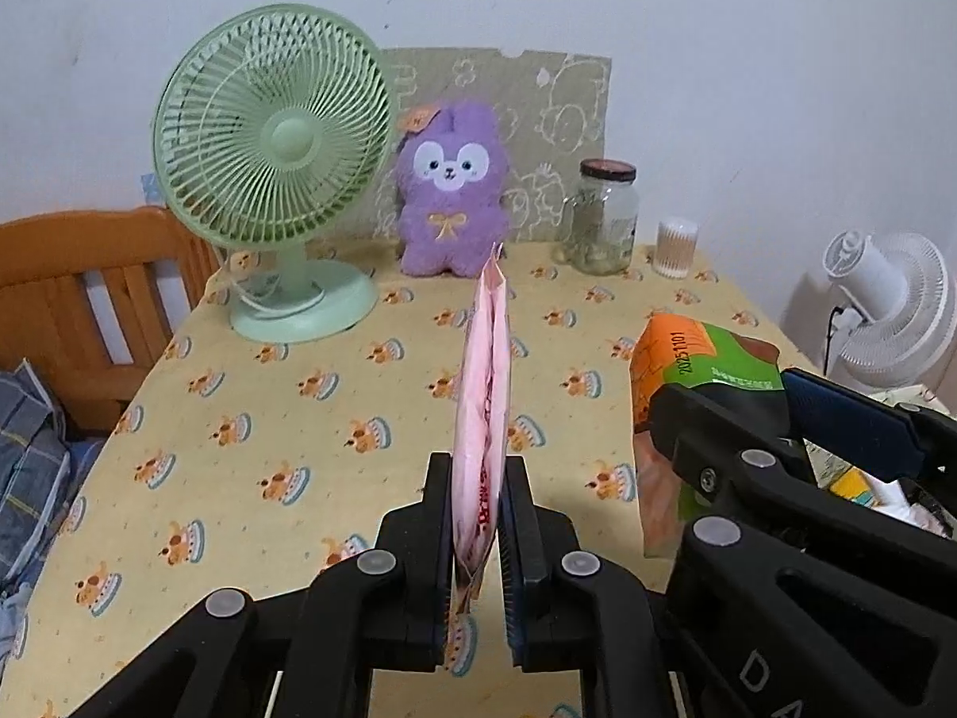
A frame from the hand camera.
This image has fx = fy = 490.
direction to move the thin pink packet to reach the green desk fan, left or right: left
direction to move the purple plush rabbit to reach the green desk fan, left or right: left
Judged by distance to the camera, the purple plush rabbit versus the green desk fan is farther.
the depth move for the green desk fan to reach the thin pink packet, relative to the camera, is closer
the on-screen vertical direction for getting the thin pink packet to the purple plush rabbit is up
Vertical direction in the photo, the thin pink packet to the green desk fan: up.
